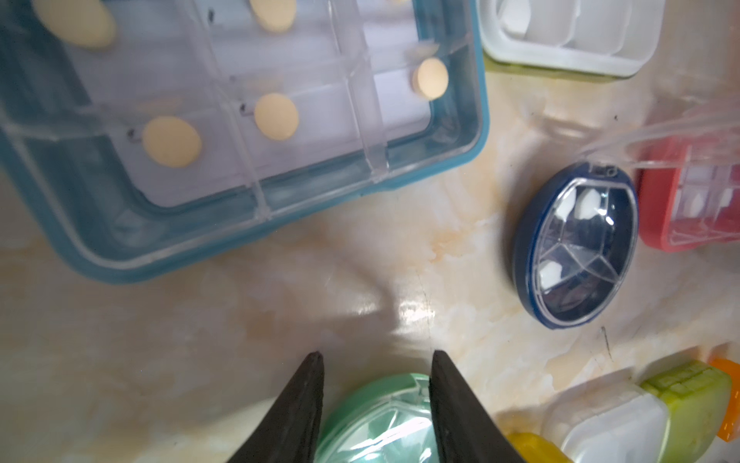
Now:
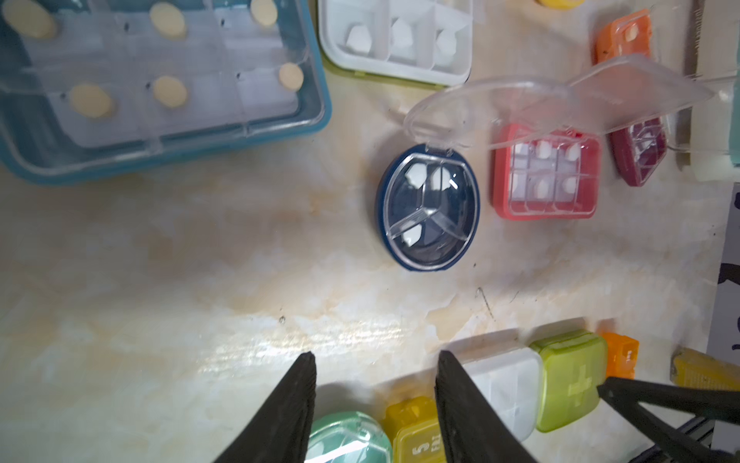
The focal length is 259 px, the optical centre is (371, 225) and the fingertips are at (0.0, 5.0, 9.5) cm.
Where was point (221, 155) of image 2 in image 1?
[341, 204]
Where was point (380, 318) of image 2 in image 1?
[497, 374]
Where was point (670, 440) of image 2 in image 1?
out of view
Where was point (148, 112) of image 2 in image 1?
[247, 149]
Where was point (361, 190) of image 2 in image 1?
[491, 224]
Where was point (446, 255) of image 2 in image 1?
[591, 303]
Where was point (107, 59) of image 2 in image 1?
[190, 76]
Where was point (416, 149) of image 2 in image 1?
[577, 172]
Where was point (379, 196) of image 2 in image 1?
[522, 235]
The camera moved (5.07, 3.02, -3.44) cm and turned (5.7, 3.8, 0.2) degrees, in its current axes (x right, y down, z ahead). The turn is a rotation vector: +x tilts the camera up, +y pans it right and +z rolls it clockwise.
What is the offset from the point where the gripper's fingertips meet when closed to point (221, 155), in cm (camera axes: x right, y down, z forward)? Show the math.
In image 1: (341, 204)
Lens distortion: small
Without the rotation = (341, 204) rotated by (-5.7, -3.8, -0.2) degrees = (324, 230)
Shift in x = 324 - 221 = 103 px
Pixels from centre = 324 - 371 = -47 px
Depth = (focal length * move right - pixels from centre * move ahead) / shift = (259 * 5.07 - (-47) * (-3.44)) / 103 = (1313.13 - 161.68) / 103 = 1151.45 / 103 = 11.2 cm
Right of the camera: about -6.5 cm
Down from the camera: about -2.8 cm
From the fingertips = (right, down, depth) - fingertips = (-6.5, -2.8, 11.2) - (0.0, 5.0, 9.5) = (-6.5, -7.8, 1.7) cm
Would closing now pinch that exact spot? no
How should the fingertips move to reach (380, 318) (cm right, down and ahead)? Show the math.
In image 1: (497, 374)
Lens distortion: small
Without the rotation = (497, 374) rotated by (-5.7, -3.8, -0.2) degrees = (484, 405)
Shift in x = 484 - 380 = 104 px
Pixels from centre = 484 - 371 = 113 px
Depth = (focal length * move right - pixels from centre * move ahead) / shift = (259 * 5.07 - 113 * (-3.44)) / 104 = (1313.13 - (-388.72)) / 104 = 1701.85 / 104 = 16.4 cm
Right of the camera: about 0.6 cm
Down from the camera: about 5.5 cm
From the fingertips = (right, down, depth) - fingertips = (0.6, 5.5, 16.4) - (0.0, 5.0, 9.5) = (0.6, 0.5, 6.9) cm
Would closing now pinch that exact spot? no
